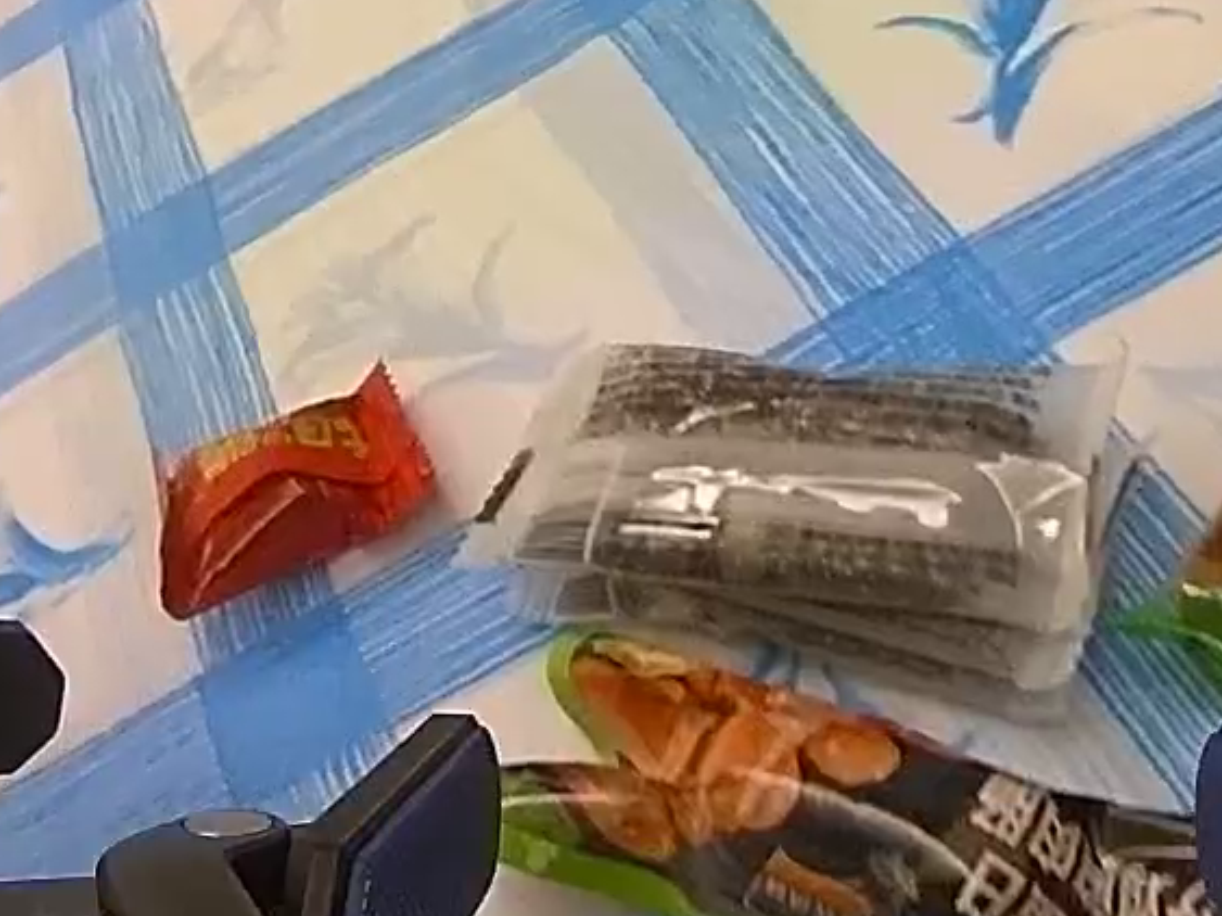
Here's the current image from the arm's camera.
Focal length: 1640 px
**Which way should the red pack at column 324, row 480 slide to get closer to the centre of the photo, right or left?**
right

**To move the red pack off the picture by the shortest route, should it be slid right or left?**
left

